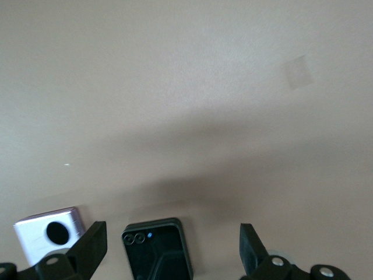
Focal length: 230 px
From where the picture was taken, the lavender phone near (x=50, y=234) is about 27.1 cm away.
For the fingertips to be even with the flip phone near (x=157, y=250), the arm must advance 9.5 cm.
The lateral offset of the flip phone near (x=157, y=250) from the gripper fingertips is 2.6 cm left.
